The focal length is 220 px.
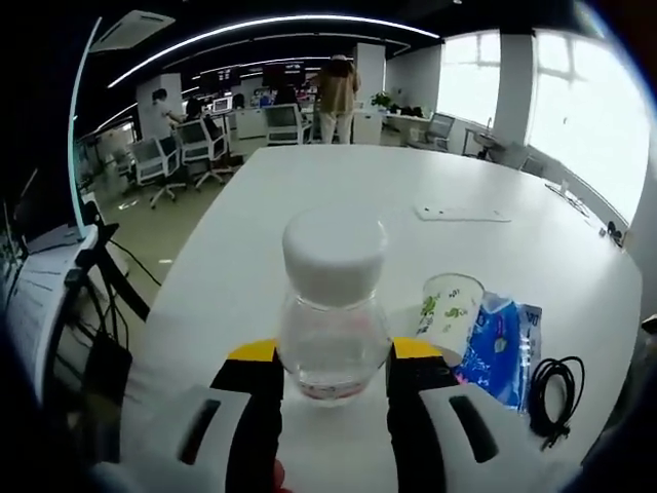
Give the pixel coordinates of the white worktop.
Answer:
[308, 205]

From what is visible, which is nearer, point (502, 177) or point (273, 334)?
point (273, 334)

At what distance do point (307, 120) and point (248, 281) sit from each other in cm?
268.5

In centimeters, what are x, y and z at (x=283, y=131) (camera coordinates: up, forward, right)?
(131.1, 222.7, -59.9)

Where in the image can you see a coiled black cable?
[549,388]

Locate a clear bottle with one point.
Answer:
[333,308]

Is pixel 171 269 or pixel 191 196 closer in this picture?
pixel 171 269

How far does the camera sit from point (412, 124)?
118.39 inches

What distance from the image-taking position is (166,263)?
131.3cm

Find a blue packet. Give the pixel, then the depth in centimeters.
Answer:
[500, 339], 16.6 centimeters

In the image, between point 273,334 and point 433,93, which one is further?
point 433,93

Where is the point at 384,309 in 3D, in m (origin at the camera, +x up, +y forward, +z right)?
(-0.075, 0.240, 0.057)

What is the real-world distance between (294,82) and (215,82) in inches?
47.34

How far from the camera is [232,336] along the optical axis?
0.667ft

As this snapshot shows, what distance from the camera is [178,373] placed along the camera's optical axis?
15.5 centimetres

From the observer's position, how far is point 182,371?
15.8cm

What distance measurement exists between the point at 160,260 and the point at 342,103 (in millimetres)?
2359

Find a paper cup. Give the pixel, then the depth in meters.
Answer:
(449, 304), 0.173 meters

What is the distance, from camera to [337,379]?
3.13 inches

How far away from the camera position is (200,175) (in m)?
2.40

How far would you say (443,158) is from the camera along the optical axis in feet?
2.66

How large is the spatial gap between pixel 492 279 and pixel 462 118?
12.798 feet

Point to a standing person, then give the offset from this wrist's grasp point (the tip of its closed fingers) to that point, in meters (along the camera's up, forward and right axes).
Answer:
[337, 87], offset (1.750, 1.777, 0.023)
